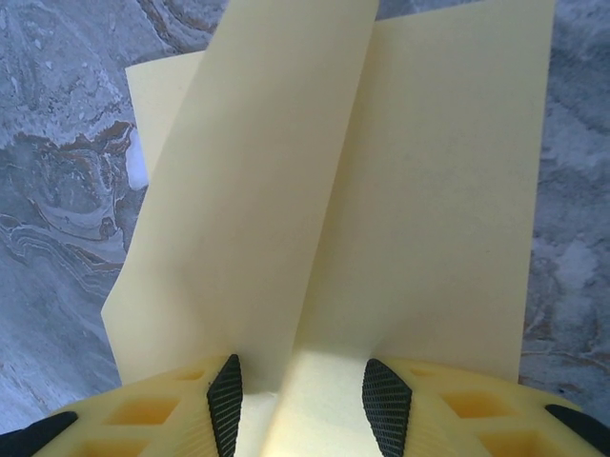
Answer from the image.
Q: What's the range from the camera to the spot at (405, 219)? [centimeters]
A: 7.7 centimeters
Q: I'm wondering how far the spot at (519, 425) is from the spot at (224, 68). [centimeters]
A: 9.0 centimeters
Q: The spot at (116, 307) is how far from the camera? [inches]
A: 5.1 inches
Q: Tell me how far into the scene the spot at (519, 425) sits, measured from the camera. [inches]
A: 2.3 inches
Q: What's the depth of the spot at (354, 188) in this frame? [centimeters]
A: 8.0 centimeters
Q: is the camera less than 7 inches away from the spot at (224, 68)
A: yes
